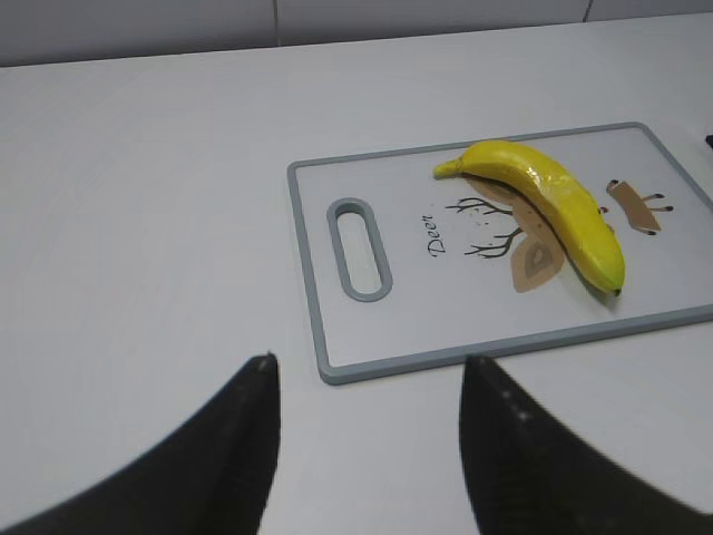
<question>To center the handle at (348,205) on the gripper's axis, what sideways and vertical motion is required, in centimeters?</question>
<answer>1.4 centimeters left, 5.8 centimeters down</answer>
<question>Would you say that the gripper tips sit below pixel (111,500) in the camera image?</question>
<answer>no</answer>
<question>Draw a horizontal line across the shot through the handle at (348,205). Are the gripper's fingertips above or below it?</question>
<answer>below</answer>
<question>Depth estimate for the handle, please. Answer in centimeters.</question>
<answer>48.5 centimeters</answer>
